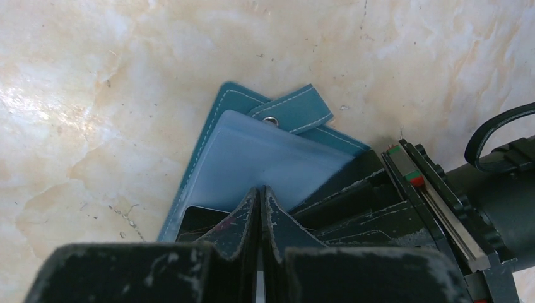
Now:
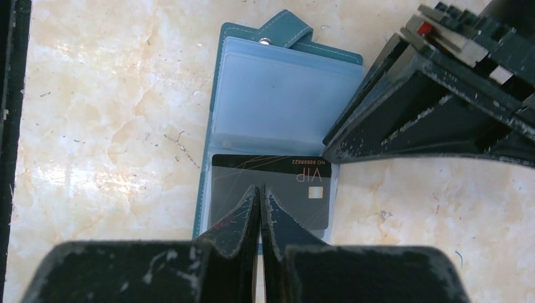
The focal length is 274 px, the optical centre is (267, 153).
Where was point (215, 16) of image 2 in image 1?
[216, 67]
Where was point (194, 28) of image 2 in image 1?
[182, 78]
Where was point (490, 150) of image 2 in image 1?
moved
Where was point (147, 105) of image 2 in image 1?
[90, 167]
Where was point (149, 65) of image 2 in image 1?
[104, 116]
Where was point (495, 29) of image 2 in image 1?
moved
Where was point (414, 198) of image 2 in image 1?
hidden
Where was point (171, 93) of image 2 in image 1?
[131, 156]
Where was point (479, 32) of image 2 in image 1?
moved
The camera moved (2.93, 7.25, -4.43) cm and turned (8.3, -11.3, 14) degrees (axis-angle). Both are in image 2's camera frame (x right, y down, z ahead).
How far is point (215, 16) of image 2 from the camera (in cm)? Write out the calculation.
Match in image 1: (216, 67)
Lens distortion: small
With the camera's turn undone = (216, 67) rotated by (-8.3, 11.3, -14) degrees = (257, 118)
Parallax in y = 118 - 16 = 102 px
Pixels from centre = 118 - 153 = -35 px
Depth = (focal length * move down - pixels from centre * move ahead) / parallax = (274 * 7.25 - (-35) * (-4.43)) / 102 = (1986.5 - 155.05) / 102 = 1831.45 / 102 = 18.0 cm
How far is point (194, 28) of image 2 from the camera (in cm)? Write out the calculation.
Match in image 1: (182, 78)
Lens distortion: small
With the camera's turn undone = (182, 78) rotated by (-8.3, 11.3, -14) degrees = (230, 136)
Parallax in y = 136 - 28 = 108 px
Pixels from centre = 136 - 153 = -17 px
Depth = (focal length * move down - pixels from centre * move ahead) / parallax = (274 * 7.25 - (-17) * (-4.43)) / 108 = (1986.5 - 75.31) / 108 = 1911.19 / 108 = 17.7 cm
